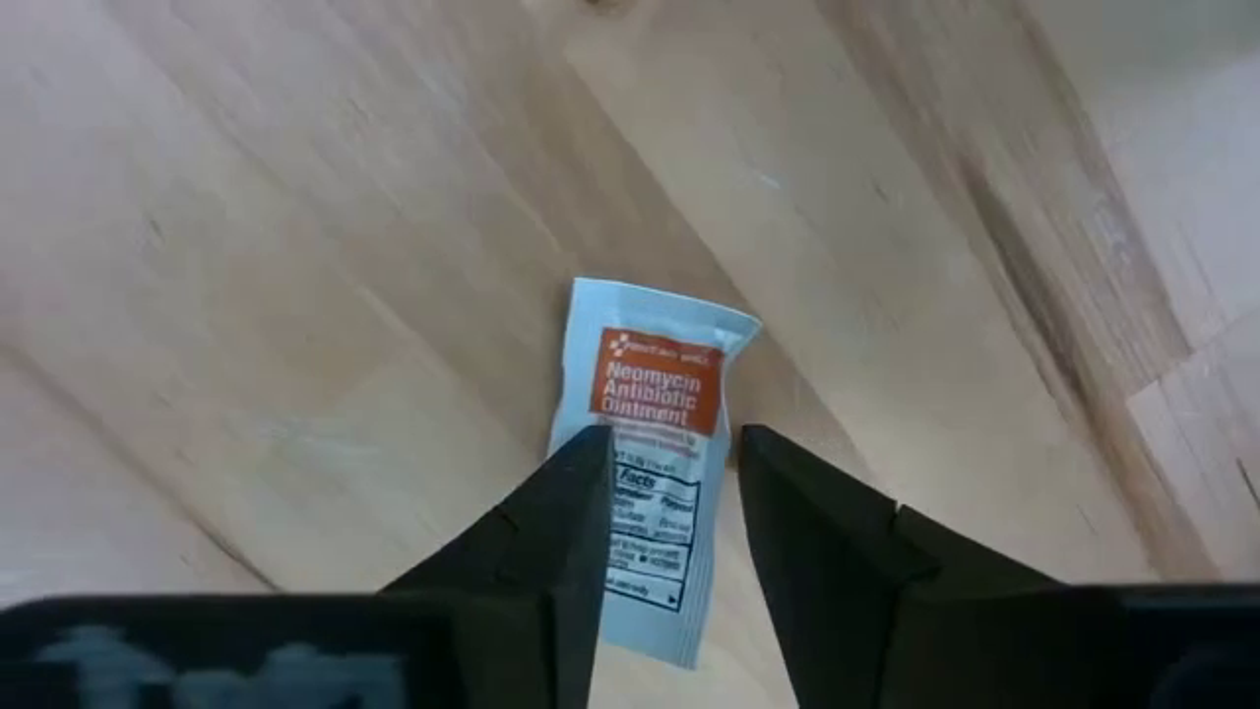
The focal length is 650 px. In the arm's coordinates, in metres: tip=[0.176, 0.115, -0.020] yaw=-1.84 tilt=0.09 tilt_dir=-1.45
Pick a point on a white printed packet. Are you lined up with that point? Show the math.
White printed packet: at (654, 341)
Where the gripper would land: (689, 463)
Offset right in the image ≈ -0.008 m
Offset up in the image ≈ 0.024 m
Image right, in the arm's axes = (cos(yaw), sin(yaw)) = (cos(-1.84), sin(-1.84)) = (-0.266, -0.964)
Image up, in the arm's axes = (-sin(yaw), cos(yaw)) = (0.964, -0.266)
Move = offset right × image right + offset up × image up = -0.008 × (-0.266, -0.964) + 0.024 × (0.964, -0.266) = (0.025, 0.001) m
Target = tip + move = (0.176, 0.115) + (0.025, 0.001) = (0.201, 0.116) m
Length of the move = √(0.025² + 0.001²) = 0.025 m
Lined up (within 0.02 m)? 0.025 ≥ 0.02, so no
